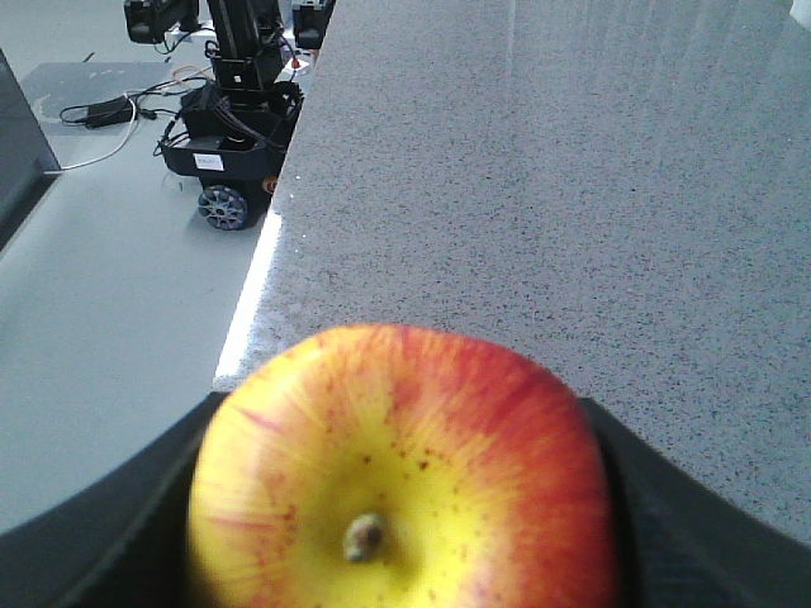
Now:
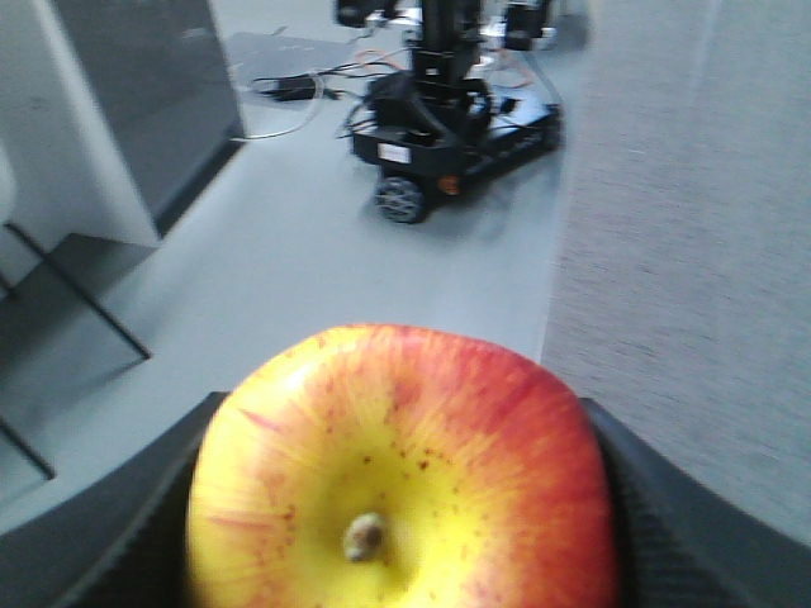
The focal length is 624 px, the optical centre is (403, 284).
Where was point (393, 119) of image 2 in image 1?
[205, 129]
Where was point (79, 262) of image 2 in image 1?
out of view
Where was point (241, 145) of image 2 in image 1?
[56, 177]
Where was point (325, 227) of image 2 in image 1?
[153, 245]
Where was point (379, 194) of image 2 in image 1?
[203, 204]
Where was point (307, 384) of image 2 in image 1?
moved
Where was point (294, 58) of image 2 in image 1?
[106, 83]
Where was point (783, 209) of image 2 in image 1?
[459, 149]
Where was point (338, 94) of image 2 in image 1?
[156, 113]
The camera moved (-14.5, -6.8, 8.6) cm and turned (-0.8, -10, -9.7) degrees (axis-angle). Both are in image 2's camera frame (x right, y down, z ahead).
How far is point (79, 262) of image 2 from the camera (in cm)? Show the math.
In image 1: out of view, so can't triangulate
Estimated depth: about 188.6 cm
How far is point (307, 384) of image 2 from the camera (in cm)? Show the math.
In image 1: it moved, so can't triangulate
Estimated depth: about 9.4 cm
